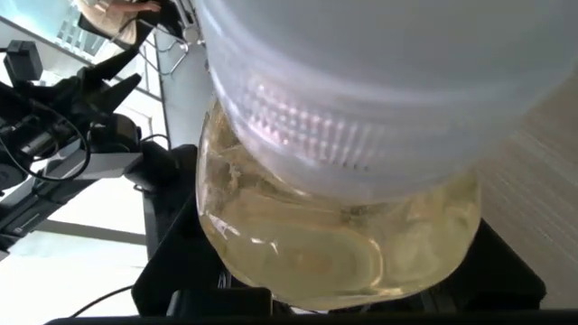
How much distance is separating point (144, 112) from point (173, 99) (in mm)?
267

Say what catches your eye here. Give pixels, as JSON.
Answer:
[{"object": "ribbed cap", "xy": [379, 72]}]

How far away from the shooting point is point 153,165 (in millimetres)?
519

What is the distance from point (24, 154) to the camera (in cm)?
40.6

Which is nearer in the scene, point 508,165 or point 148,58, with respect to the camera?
point 508,165

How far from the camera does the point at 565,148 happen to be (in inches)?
12.49

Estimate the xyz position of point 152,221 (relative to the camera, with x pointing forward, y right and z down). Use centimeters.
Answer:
(52.7, -24.4, 10.7)

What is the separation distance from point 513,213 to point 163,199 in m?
0.521

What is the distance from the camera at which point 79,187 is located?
18.59 inches

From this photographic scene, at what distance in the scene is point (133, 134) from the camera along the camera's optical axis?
49.1cm

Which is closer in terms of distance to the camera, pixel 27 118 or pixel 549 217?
pixel 549 217

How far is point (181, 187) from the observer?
538 millimetres

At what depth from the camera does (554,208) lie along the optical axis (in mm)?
305

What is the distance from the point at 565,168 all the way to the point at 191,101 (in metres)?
2.352

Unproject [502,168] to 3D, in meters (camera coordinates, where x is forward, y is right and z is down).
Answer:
(0.346, 0.253, 0.008)

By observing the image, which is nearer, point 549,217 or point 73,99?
point 549,217

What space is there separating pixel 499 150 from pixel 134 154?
529 mm

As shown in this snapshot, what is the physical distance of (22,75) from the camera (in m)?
0.388
